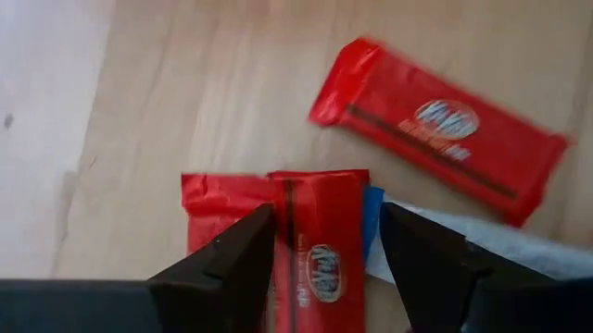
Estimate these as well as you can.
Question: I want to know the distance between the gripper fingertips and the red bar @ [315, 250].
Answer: About 1.1 centimeters.

